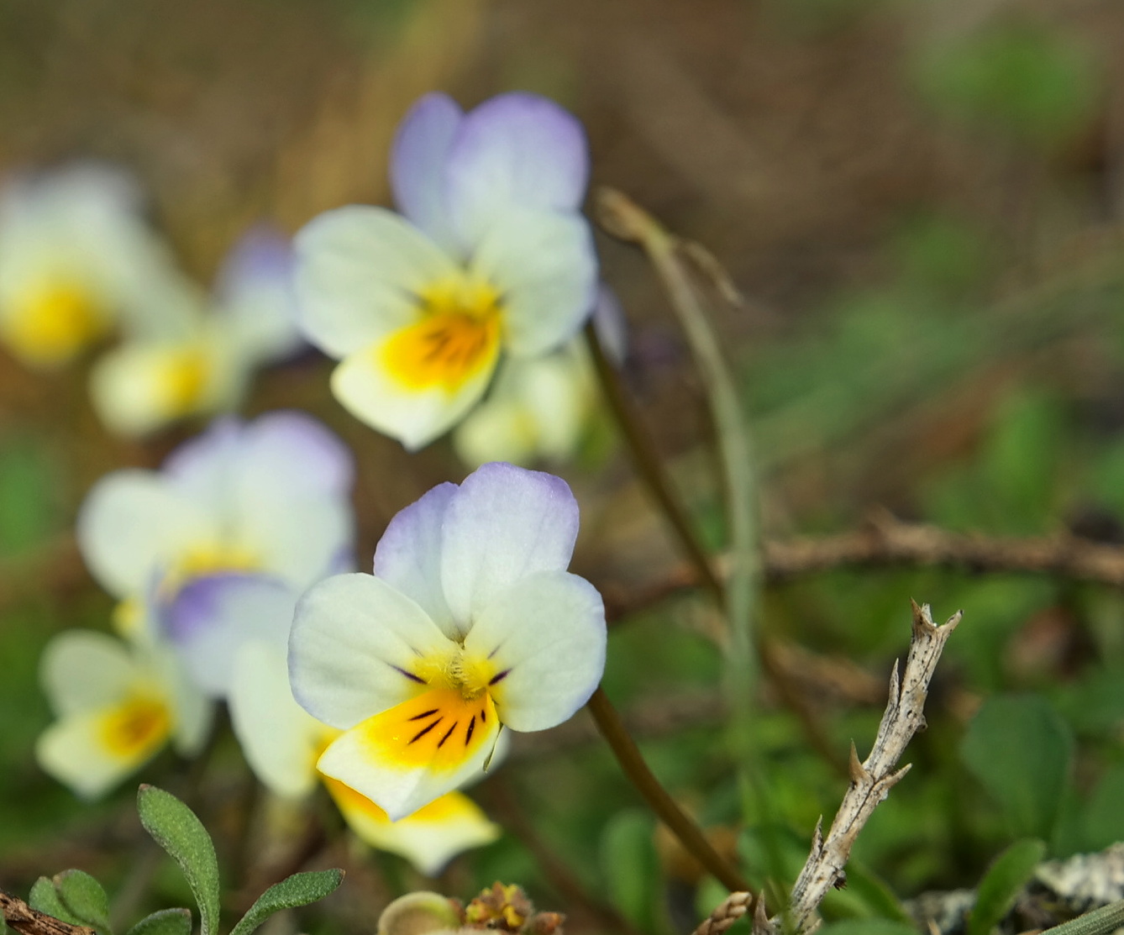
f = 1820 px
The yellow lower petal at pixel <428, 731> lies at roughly 10 cm from the camera.
